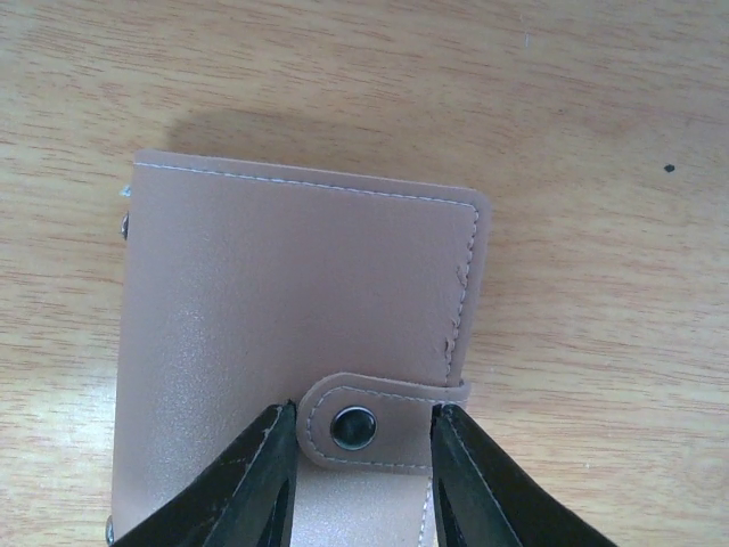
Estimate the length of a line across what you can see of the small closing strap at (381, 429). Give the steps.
Actual span ≈ 2.0 cm
Opposite edges: (378, 471), (385, 380)
Span in pixels = √((385 − 378)² + (471 − 380)²) = 91 px
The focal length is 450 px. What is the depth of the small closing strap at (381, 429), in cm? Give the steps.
Depth = focal length × actual span / span in pixels = 450 × 2.0 / 91 = 9.9 cm
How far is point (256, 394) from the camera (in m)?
0.091
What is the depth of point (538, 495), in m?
0.059
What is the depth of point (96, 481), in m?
0.116
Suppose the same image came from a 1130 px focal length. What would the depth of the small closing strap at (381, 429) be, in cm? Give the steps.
Depth = focal length × actual span / span in pixels = 1130 × 2.0 / 91 = 24.8 cm
